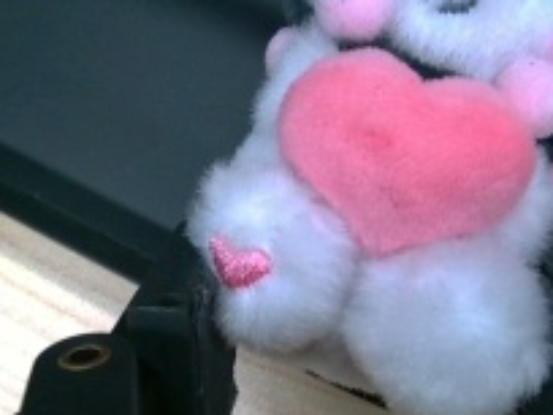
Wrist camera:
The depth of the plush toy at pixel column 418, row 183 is 5.6 cm.
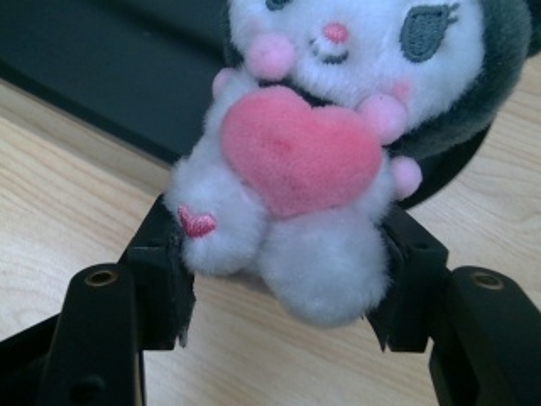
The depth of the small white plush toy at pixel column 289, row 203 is 5.8 cm.
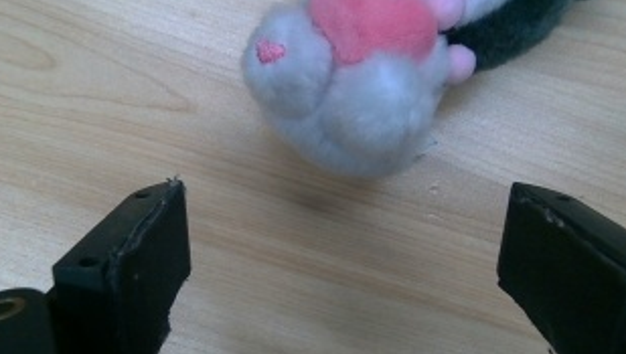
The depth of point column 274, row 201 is 14.3 cm.
